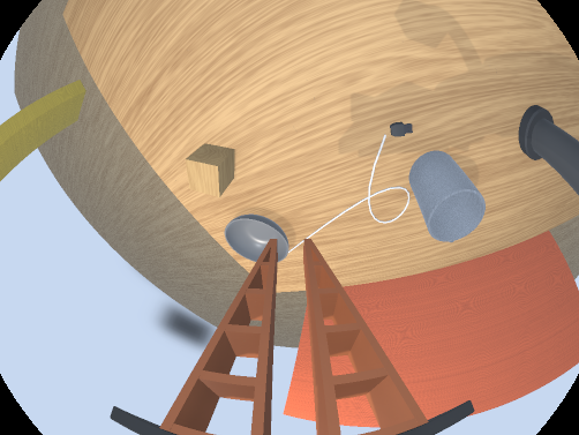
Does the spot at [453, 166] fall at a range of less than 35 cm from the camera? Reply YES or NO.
YES.
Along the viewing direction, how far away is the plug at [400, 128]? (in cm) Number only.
21.4
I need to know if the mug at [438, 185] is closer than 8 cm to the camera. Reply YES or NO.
NO.
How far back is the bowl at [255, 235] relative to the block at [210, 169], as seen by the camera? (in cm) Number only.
16.0
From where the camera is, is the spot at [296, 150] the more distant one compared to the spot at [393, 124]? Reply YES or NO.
YES.
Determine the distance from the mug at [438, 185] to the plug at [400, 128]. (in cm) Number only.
8.5
